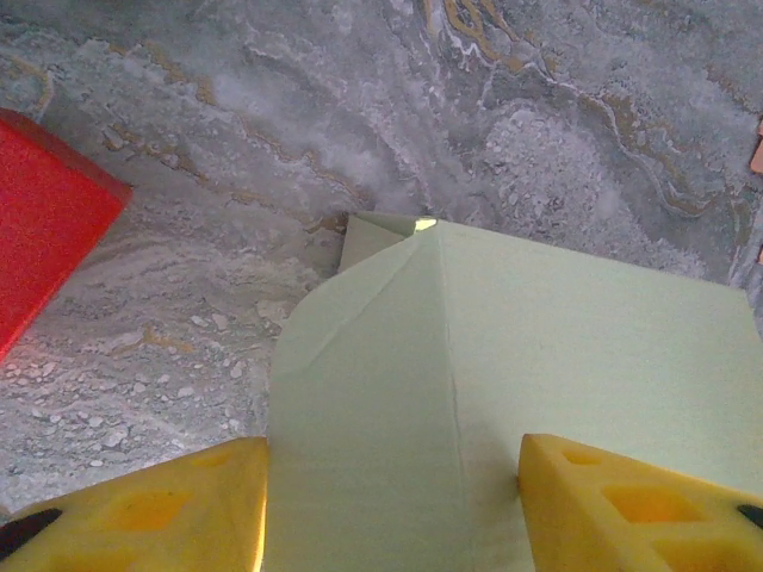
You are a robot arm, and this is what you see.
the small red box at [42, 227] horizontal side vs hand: left
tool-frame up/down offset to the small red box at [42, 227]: up by 4.4 cm
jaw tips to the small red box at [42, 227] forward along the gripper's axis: 1.6 cm
